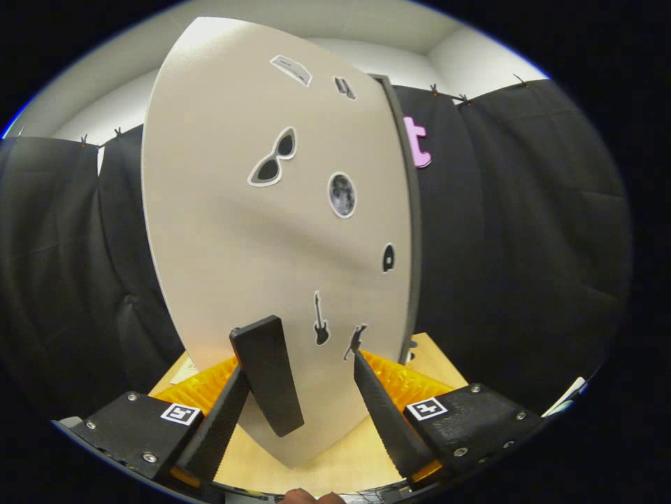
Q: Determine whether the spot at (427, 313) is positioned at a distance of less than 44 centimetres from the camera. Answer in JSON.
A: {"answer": false}
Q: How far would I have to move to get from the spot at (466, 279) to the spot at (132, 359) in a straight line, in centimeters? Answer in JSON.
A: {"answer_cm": 163.1}
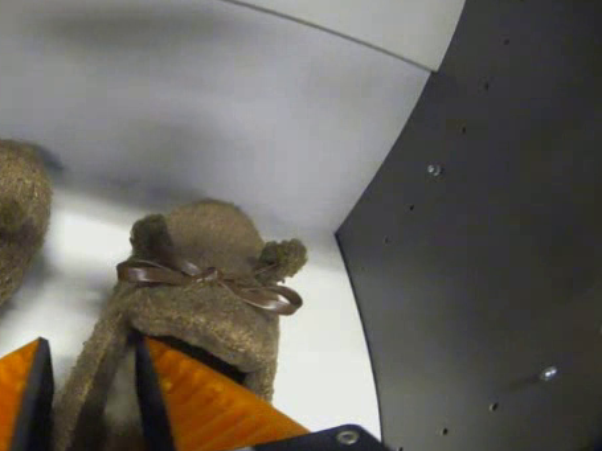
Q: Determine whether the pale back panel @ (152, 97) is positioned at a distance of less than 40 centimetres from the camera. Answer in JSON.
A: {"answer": true}
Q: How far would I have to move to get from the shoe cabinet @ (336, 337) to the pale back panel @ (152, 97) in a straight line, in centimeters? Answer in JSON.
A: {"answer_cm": 20.1}
